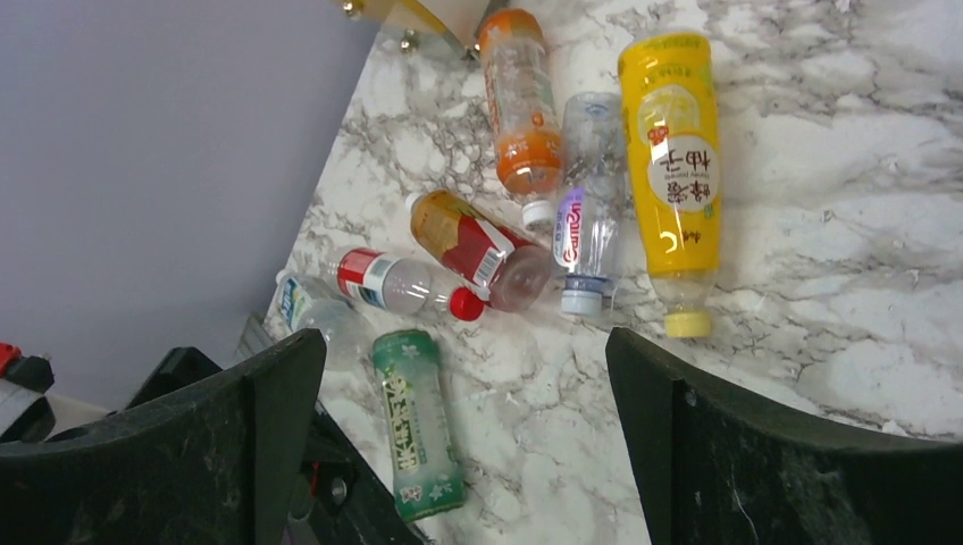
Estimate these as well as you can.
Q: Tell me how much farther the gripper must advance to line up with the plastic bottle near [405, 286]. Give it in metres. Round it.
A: 0.24 m
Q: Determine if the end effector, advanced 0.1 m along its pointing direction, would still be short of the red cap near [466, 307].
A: Yep
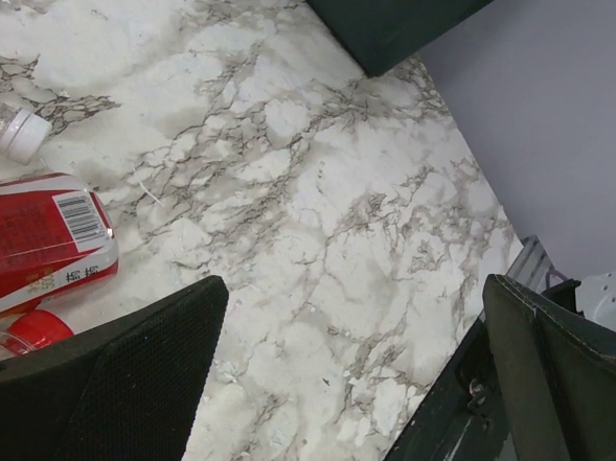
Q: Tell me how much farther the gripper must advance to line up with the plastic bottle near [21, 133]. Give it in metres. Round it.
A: 0.12 m
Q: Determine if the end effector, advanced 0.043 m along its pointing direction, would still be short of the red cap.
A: Nope
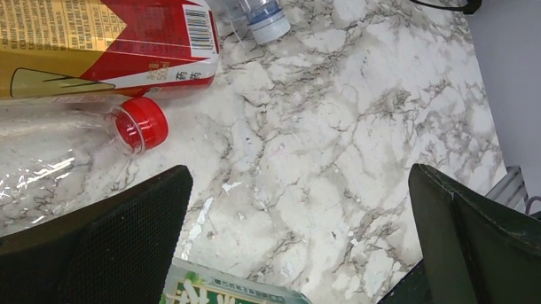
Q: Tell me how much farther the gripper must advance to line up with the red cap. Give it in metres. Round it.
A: 0.07 m
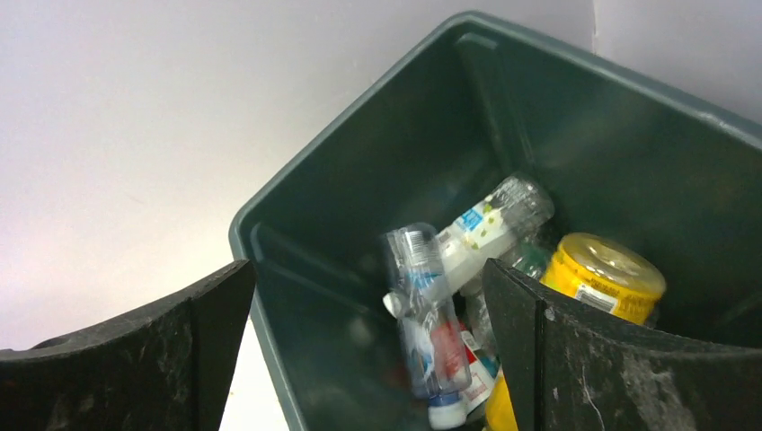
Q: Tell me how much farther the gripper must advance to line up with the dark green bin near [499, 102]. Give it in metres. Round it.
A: 0.22 m
